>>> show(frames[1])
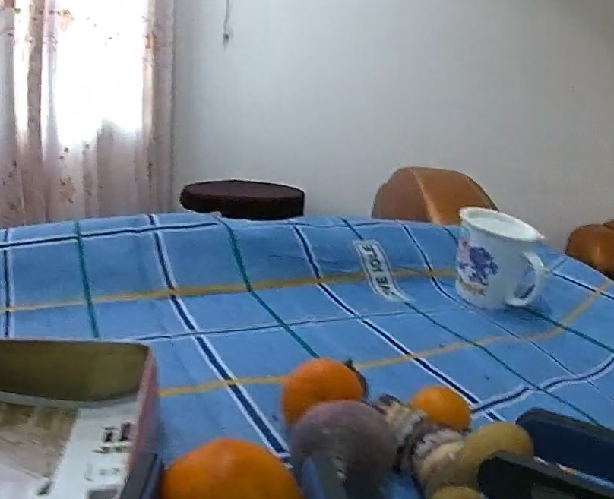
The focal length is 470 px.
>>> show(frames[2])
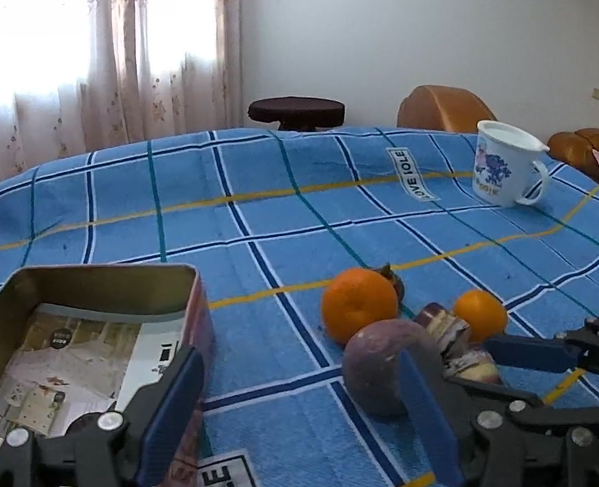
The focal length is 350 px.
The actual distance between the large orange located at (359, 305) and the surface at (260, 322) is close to 0.2 ft.
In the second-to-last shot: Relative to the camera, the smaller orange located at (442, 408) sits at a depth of 0.8 ft.
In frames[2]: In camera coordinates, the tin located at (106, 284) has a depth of 0.7 ft.
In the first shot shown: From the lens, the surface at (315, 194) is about 8.7 ft away.
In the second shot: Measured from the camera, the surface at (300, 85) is 7.7 ft away.
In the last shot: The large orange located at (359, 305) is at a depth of 0.6 ft.
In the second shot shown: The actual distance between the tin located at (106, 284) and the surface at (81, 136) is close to 4.0 ft.
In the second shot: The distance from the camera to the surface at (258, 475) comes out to 0.4 ft.
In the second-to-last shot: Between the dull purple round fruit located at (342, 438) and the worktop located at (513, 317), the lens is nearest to the dull purple round fruit.
